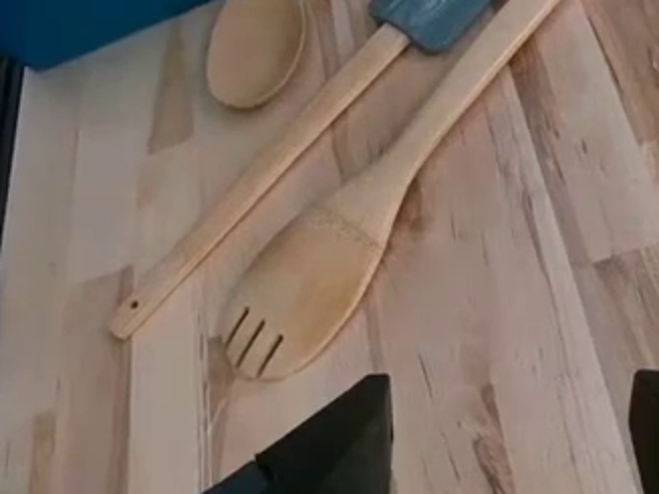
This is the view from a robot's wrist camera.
The plain wooden spoon near (256,17) has a depth from the camera of 41.3 centimeters.
Depth-wise, of the point at (271,1) and the point at (438,341), the nearer is the point at (438,341).
Measured point to point, the plain wooden spoon near (256,17) and the point at (192,247) are 14.9 centimeters apart.
